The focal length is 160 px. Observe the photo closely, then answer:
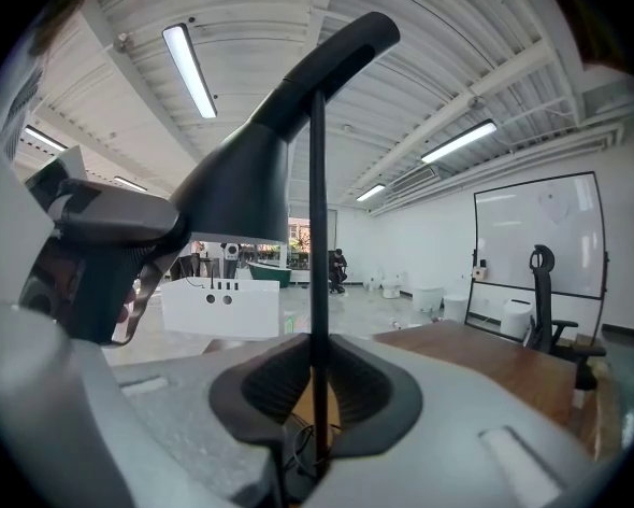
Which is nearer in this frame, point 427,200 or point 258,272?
point 427,200

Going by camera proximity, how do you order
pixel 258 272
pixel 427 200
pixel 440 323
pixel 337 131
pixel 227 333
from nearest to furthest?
pixel 440 323 < pixel 227 333 < pixel 337 131 < pixel 427 200 < pixel 258 272

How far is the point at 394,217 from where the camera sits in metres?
4.529

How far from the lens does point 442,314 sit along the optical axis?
2447 millimetres

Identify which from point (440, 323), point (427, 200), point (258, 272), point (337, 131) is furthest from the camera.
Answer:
point (258, 272)

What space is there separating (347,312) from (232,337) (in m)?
1.972

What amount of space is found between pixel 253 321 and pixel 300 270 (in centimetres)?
295.1

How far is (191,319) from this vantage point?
1.691 meters

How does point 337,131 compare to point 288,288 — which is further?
point 288,288

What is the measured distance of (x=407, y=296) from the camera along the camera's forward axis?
3.871 metres

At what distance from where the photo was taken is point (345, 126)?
80.75 inches

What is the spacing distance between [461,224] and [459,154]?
1.345 m

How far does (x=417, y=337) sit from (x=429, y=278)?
3.539m

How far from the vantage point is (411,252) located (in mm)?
3866

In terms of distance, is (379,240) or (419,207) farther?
(379,240)

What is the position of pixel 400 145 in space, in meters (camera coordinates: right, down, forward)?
(1.386, -1.822, 2.246)

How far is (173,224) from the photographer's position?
3.53 inches

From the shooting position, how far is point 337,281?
414.1 centimetres

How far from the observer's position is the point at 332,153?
2829 millimetres

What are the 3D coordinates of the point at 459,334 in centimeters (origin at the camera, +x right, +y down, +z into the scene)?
(56.5, 31.9, 47.7)

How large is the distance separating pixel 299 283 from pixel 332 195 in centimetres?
276.4

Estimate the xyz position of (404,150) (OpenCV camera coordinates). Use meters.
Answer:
(1.411, -1.692, 2.176)

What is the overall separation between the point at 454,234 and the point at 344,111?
3039 millimetres
